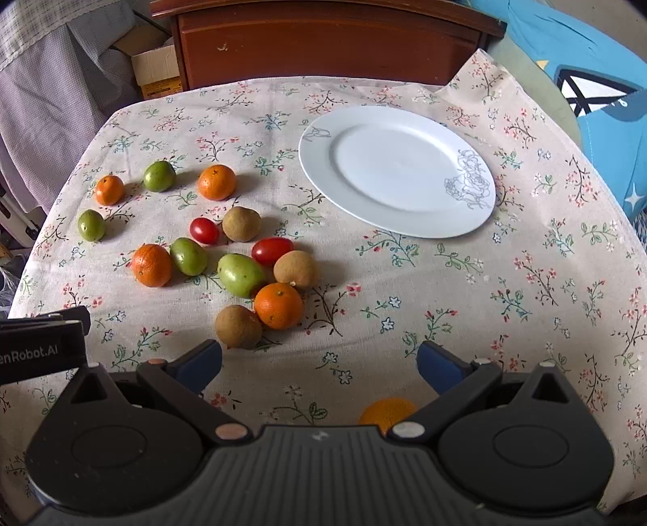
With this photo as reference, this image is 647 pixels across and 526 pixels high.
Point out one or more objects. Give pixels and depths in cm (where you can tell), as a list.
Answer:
- white plate (404,219): 23.7 cm
- blue cushion (586,81)
- floral tablecloth (445,304): 20.8 cm
- dark wooden cabinet (324,45): 32.9 cm

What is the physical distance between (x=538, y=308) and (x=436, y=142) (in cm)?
21.6

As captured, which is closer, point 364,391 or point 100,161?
point 364,391

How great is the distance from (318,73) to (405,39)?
0.138 meters

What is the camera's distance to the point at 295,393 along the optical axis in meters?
0.170

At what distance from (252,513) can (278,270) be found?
167 millimetres

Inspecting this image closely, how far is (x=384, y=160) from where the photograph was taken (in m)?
0.288

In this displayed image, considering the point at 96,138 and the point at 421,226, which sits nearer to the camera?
the point at 421,226

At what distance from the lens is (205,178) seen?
0.772ft

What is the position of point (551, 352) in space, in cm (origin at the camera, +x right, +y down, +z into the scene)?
(19.1, 6.6, 18.6)

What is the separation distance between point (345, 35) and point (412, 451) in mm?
446

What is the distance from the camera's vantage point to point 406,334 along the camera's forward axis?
0.195 metres

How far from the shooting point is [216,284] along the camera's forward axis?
0.209 meters

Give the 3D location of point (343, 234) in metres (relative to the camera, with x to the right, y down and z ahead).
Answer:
(0.019, -0.029, 0.234)

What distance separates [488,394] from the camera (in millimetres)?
72

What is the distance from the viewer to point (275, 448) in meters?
0.051

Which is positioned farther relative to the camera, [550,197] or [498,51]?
[498,51]

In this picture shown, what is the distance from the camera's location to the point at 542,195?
10.65 inches
